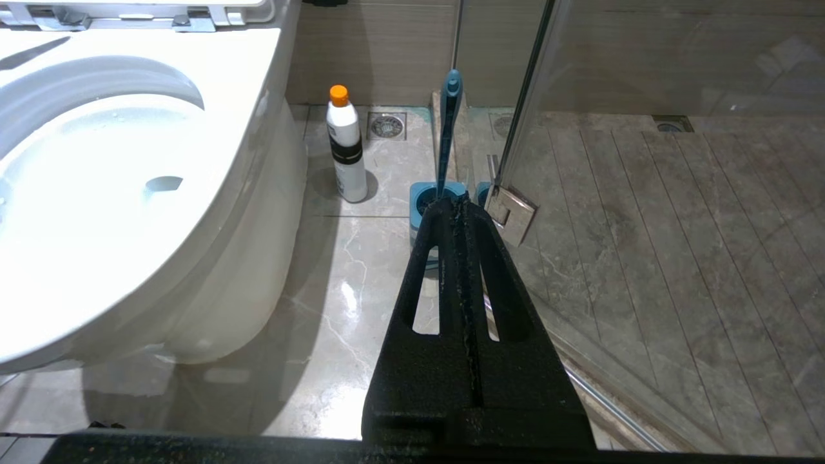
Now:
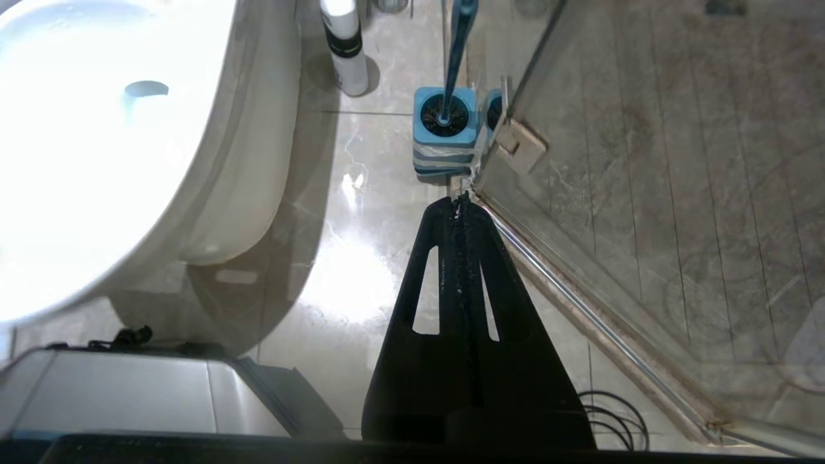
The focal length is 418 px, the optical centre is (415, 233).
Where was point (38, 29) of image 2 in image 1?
[85, 131]
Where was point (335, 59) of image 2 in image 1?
[337, 167]
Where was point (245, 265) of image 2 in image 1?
[238, 363]
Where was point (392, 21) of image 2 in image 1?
[389, 143]
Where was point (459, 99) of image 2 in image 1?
[451, 191]
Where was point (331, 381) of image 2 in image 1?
out of view
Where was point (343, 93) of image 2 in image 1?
[344, 200]
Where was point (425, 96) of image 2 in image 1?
[419, 190]
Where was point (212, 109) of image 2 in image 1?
[229, 172]
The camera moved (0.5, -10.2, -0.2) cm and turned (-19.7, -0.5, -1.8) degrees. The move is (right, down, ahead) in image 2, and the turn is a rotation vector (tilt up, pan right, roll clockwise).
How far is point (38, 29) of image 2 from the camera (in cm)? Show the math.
Same point in image 1: (85, 131)
Lens distortion: small
With the camera's turn undone = (85, 131) rotated by (19.7, 0.5, 1.8) degrees = (42, -54)
Disparity in y = -54 - 29 = -83 px
Pixels from centre = -54 - 233 = -287 px
Depth = (focal length * move down - pixels from centre * move ahead) / disparity = (418 * (-10.2) - (-287) * (-0.2)) / (-83) = (-4263.6 - 57.4) / (-83) = -4321 / (-83) = 52.1 cm
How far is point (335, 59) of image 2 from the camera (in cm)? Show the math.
Same point in image 1: (337, 167)
Lens distortion: small
With the camera's turn undone = (337, 167) rotated by (19.7, 0.5, 1.8) degrees = (336, 2)
Disparity in y = 2 - 59 = -57 px
Pixels from centre = 2 - 233 = -231 px
Depth = (focal length * move down - pixels from centre * move ahead) / disparity = (418 * (-10.2) - (-231) * (-0.2)) / (-57) = (-4263.6 - 46.2) / (-57) = -4309.8 / (-57) = 75.6 cm
